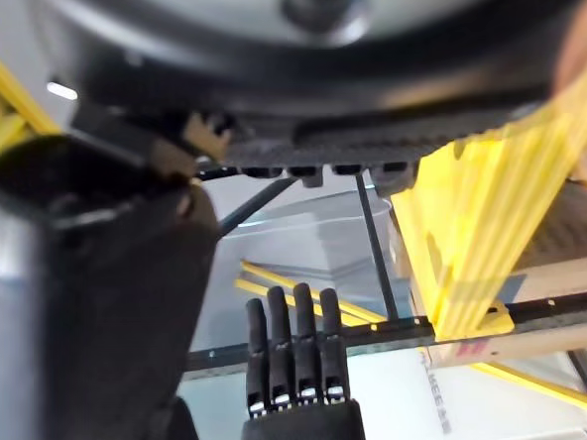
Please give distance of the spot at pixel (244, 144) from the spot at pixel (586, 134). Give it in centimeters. Around 14.7 cm.
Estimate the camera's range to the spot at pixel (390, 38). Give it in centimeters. I'd say 4.4 cm.
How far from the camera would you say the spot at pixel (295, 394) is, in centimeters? Looks like 20.2 cm.
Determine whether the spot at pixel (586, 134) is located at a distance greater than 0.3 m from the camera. no
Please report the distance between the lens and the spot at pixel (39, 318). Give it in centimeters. Roughly 4.2 cm.
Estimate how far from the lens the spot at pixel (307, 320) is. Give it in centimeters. Somewhere near 23.2 cm.
